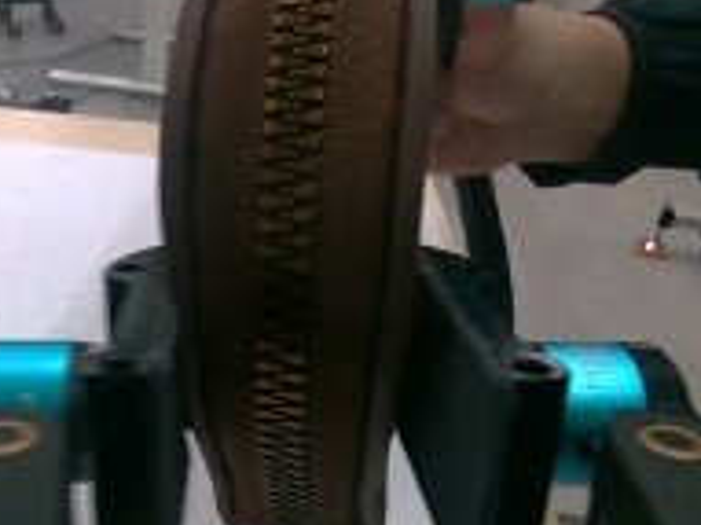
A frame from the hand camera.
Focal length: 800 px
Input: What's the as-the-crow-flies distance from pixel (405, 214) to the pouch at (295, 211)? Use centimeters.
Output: Looks like 1.1 cm.
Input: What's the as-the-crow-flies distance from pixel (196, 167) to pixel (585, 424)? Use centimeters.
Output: Looks like 4.8 cm.
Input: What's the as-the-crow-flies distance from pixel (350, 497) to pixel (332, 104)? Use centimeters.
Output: Looks like 4.5 cm.
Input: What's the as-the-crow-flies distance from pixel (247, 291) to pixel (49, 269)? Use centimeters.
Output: Looks like 27.8 cm.
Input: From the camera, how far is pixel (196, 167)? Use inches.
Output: Estimated at 3.2 in.
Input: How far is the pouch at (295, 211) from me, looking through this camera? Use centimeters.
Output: It's roughly 8.2 cm from the lens.
